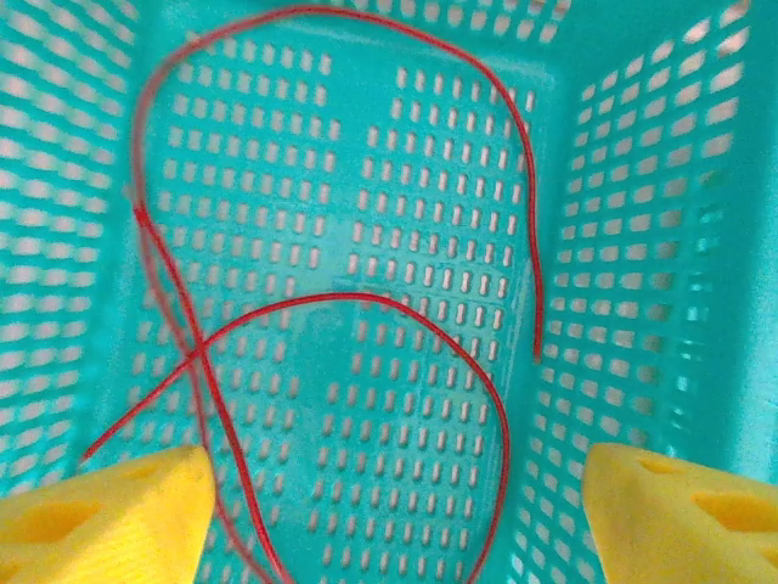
how far in front of the tool tip is the teal basket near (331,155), along the approach
1. 0.159 m
2. 0.293 m
-> 1
The gripper should point straight at the teal basket. How far must it move in each in-plane direction?
1. left by 0.030 m, down by 0.033 m
2. right by 0.030 m, down by 0.033 m
3. right by 0.030 m, up by 0.033 m
4. left by 0.030 m, up by 0.033 m
-> 4
